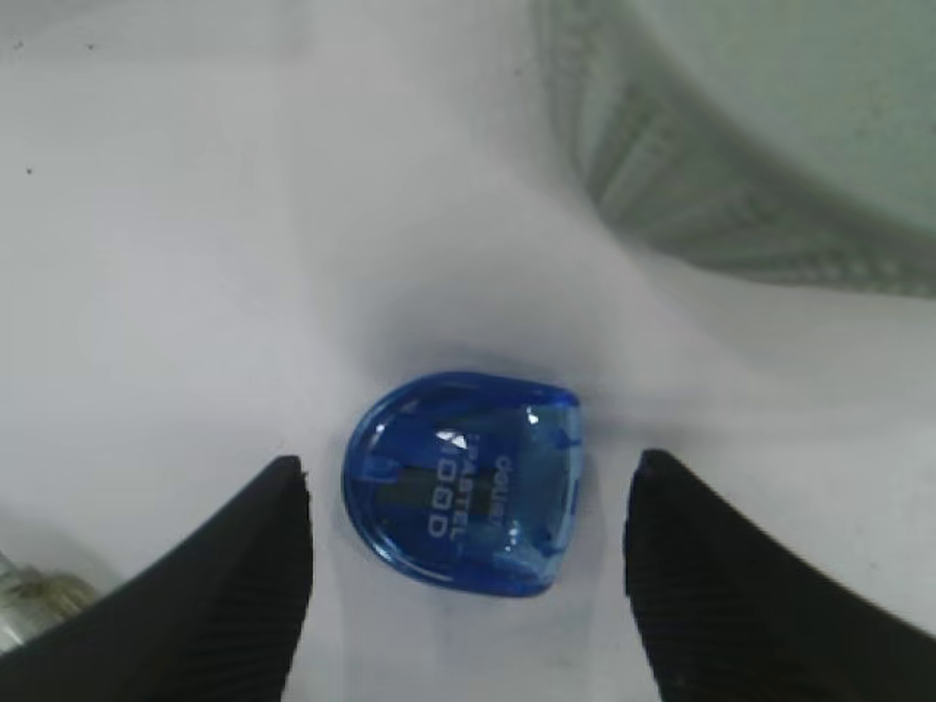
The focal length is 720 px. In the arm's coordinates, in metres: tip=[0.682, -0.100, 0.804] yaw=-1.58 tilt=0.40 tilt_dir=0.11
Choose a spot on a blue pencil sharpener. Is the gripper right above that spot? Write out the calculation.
Blue pencil sharpener: pixel (468, 484)
Spot straight below the gripper: (464, 474)
Offset right in the picture ≈ 0.001 m
Offset up in the picture ≈ -0.002 m
Picture right, in the arm's axes = (cos(yaw), sin(yaw)) = (cos(-1.58), sin(-1.58)) = (-0.009, -1.000)
Picture up, in the arm's axes = (-sin(yaw), cos(yaw)) = (1.000, -0.009)
Move = offset right × picture right + offset up × picture up = 0.001 × (-0.009, -1.000) + (-0.002) × (1.000, -0.009) = (-0.002, -0.001) m
Target = tip + move = (0.682, -0.100) + (-0.002, -0.001) = (0.680, -0.101) m
Distance to move = √((-0.002)² + (-0.001)²) = 0.002 m
Lined up (within 0.02 m)? 0.002 < 0.02, so yes
